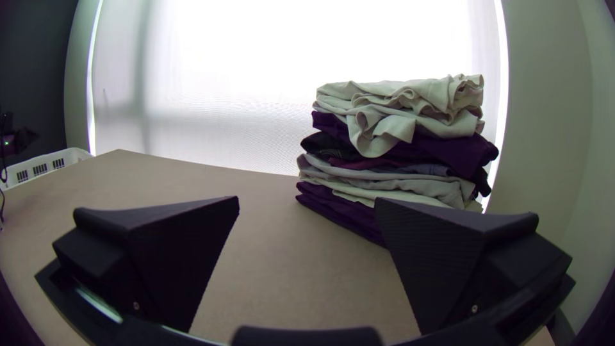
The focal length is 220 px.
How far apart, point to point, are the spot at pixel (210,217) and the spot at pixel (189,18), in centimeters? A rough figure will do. 82
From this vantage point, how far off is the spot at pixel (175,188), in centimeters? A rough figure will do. 43
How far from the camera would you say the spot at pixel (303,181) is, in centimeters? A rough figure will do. 41
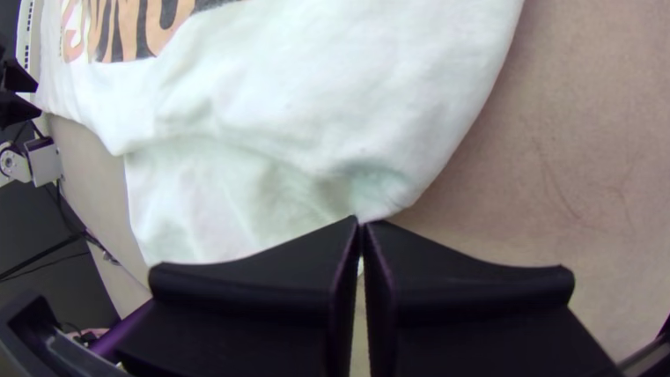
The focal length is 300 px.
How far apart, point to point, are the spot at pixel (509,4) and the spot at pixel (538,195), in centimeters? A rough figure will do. 7
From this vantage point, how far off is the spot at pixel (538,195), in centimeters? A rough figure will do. 9
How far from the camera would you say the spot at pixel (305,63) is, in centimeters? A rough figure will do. 9
